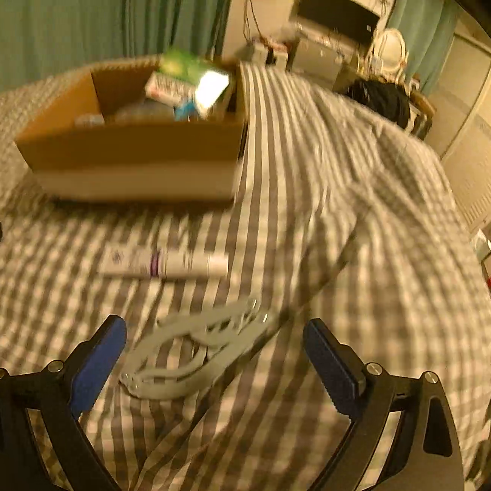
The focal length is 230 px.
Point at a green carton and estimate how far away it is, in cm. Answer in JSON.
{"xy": [189, 76], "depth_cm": 19.9}
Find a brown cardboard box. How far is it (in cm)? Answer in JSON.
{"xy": [139, 150], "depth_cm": 16.5}
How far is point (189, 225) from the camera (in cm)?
23.0
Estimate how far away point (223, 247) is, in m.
0.213
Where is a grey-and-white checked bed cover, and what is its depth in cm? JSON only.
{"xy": [366, 226], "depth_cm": 18.9}
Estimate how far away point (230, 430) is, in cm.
13.0
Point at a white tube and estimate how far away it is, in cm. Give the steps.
Location: (166, 262)
Edge pixels: (162, 280), (164, 248)
Size in the image = √((164 - 162)² + (280 - 248)²) = 32 px
Physical size ≈ 2.8 cm
Distance = focal length × physical size / size in the image = 230 × 2.8 / 32 = 20.1 cm
